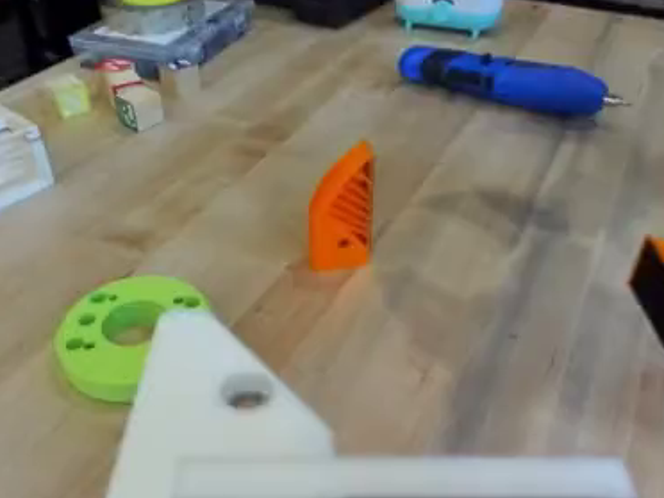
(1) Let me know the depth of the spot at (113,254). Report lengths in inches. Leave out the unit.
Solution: 18.1
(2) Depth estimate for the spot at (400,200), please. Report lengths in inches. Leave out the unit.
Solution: 20.2
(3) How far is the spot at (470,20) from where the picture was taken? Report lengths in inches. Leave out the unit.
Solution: 30.7
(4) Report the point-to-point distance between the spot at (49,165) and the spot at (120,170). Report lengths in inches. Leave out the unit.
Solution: 2.5
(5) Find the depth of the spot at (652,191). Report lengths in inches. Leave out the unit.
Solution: 20.7
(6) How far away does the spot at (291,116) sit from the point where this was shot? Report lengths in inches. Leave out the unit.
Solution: 24.6
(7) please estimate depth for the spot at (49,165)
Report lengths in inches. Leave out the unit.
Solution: 21.9
